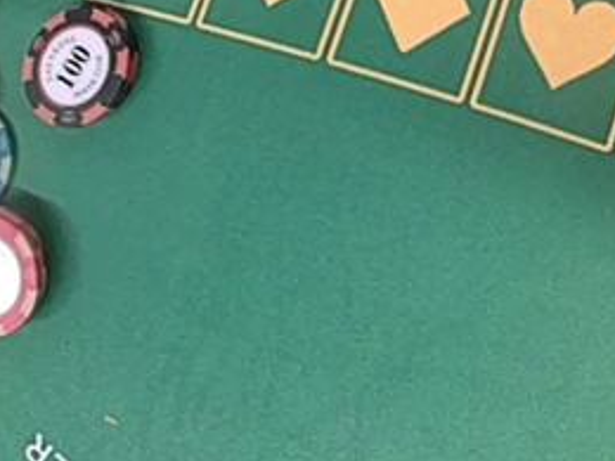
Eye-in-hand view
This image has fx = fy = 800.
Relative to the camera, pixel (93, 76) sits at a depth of 24.7 cm.
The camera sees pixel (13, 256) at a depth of 24.7 cm.
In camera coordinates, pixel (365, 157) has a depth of 23.5 cm.
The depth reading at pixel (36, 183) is 26.2 cm.
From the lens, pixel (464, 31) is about 22.9 cm away.
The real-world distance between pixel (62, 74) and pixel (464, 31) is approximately 12.8 cm.
